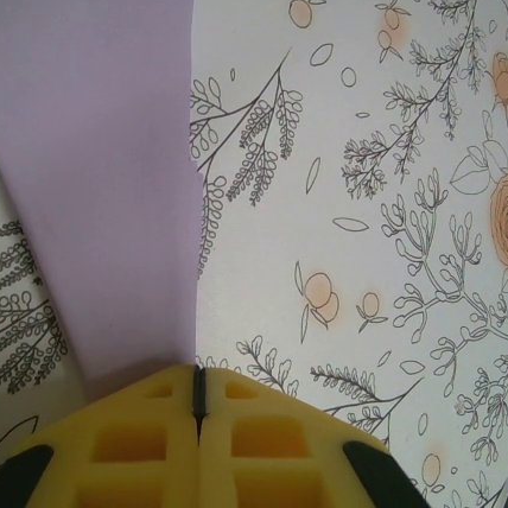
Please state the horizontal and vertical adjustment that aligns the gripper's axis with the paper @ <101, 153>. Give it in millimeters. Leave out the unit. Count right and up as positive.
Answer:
(-19, 45)
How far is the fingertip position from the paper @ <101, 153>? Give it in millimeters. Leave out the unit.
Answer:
52
